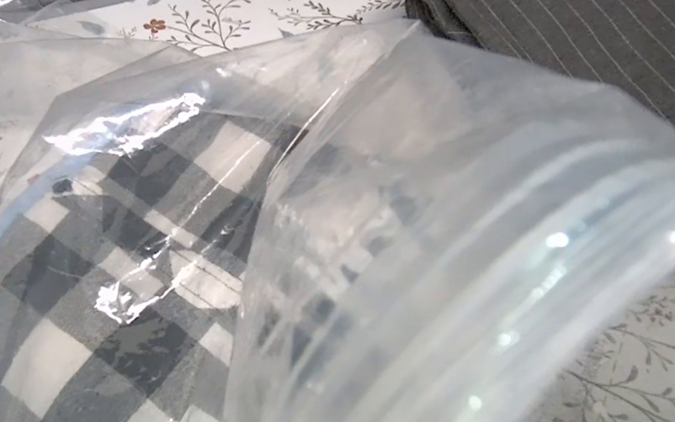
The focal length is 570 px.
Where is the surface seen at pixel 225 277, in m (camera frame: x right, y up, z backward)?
(-0.061, -0.034, -0.297)

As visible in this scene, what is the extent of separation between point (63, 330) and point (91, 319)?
1.7 centimetres

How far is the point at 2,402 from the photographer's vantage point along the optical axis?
272 millimetres

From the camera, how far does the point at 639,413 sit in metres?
0.34

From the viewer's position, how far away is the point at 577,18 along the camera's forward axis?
44.8cm

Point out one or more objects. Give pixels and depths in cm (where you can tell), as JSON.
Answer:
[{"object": "checked shirt", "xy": [72, 359], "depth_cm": 27.8}, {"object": "vacuum bag", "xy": [415, 307]}]

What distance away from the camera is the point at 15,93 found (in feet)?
1.41

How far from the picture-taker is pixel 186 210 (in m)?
0.32

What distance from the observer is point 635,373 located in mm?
351

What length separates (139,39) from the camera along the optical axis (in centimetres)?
47.4

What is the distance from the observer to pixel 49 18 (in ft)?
1.61

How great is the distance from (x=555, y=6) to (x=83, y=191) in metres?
0.35

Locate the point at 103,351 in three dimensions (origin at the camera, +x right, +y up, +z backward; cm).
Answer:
(-12.5, -7.0, -27.9)
